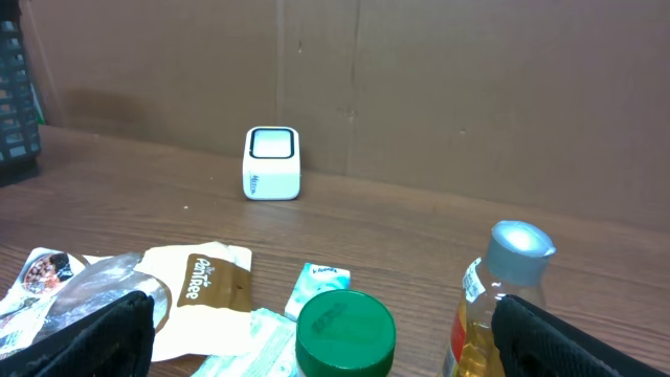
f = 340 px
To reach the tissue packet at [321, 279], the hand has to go left.
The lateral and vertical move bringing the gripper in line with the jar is 0.9 centimeters right and 10.1 centimeters down.
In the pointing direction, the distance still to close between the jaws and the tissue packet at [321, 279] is 20.2 centimeters.
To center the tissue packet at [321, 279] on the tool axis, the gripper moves 1.1 centimeters left and 15.6 centimeters down.
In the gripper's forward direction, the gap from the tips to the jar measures 8.6 centimeters.
